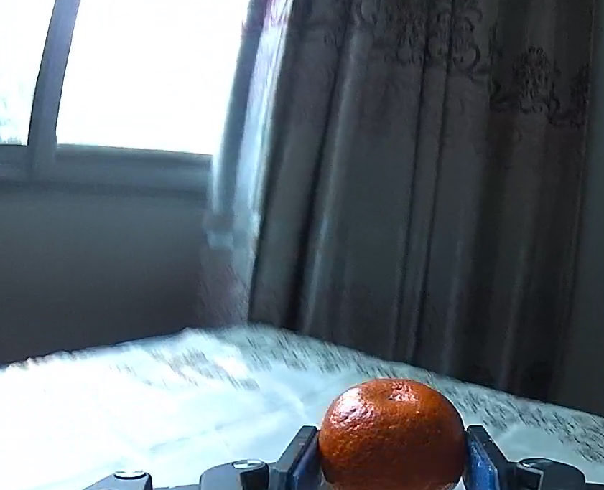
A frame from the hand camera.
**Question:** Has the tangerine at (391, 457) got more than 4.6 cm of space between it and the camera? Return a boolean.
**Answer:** true

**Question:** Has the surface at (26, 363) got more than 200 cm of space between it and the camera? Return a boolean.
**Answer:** false

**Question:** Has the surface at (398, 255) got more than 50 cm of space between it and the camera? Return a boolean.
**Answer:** true

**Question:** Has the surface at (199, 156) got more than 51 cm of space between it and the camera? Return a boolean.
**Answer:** true

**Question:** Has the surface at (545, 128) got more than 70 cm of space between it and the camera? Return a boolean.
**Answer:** true

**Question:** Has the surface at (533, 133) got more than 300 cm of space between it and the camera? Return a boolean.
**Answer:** false

